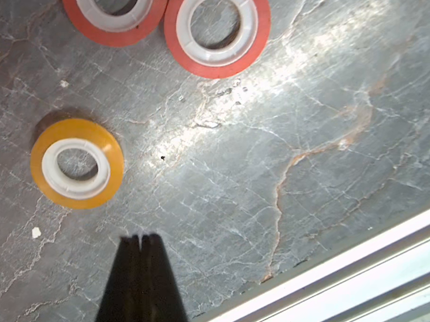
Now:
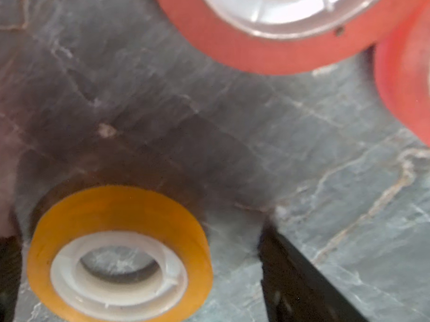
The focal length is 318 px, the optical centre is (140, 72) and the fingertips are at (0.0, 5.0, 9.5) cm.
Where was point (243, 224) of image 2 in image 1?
[136, 133]
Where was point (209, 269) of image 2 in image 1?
[119, 155]
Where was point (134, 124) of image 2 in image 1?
[76, 79]
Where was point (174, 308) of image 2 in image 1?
[107, 184]
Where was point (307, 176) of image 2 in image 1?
[158, 101]
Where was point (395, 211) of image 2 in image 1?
[208, 119]
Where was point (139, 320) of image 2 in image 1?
[90, 196]
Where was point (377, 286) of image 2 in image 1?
[219, 171]
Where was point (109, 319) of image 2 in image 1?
[76, 198]
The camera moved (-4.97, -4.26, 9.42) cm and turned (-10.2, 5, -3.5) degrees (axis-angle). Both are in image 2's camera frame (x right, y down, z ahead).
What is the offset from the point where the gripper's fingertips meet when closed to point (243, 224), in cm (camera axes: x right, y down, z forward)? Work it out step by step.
Match in image 1: (136, 133)
Lens distortion: small
Corrected for the turn = (136, 133) rotated by (10.2, -5, 3.5) degrees = (106, 75)
Shift in y = 75 - 224 = -149 px
Pixels from centre = 75 - 72 = 3 px
Depth = (focal length × move down - pixels from centre × move ahead) / shift = (318 × (-4.26) - 3 × 9.42) / (-149) = (-1354.68 - 28.26) / (-149) = -1382.94 / (-149) = 9.3 cm
Right of the camera ≈ 3.0 cm
Down from the camera ≈ 4.2 cm
From the fingertips = (right, down, depth) - fingertips = (3.0, 4.2, 9.3) - (0.0, 5.0, 9.5) = (3.0, -0.8, -0.2) cm
Would closing now pinch that exact spot? maybe
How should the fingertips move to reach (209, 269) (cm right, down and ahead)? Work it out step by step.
Match in image 1: (119, 155)
Lens distortion: small
Corrected for the turn = (119, 155) rotated by (10.2, -5, 3.5) degrees = (89, 95)
Shift in y = 95 - 269 = -174 px
Pixels from centre = 95 - 72 = 23 px
Depth = (focal length × move down - pixels from centre × move ahead) / shift = (318 × (-4.26) - 23 × 9.42) / (-174) = (-1354.68 - 216.66) / (-174) = -1571.34 / (-174) = 9.0 cm
Right of the camera ≈ 2.0 cm
Down from the camera ≈ 5.3 cm
From the fingertips = (right, down, depth) - fingertips = (2.0, 5.3, 9.0) - (0.0, 5.0, 9.5) = (2.0, 0.3, -0.5) cm
Would closing now pinch that exact spot? yes
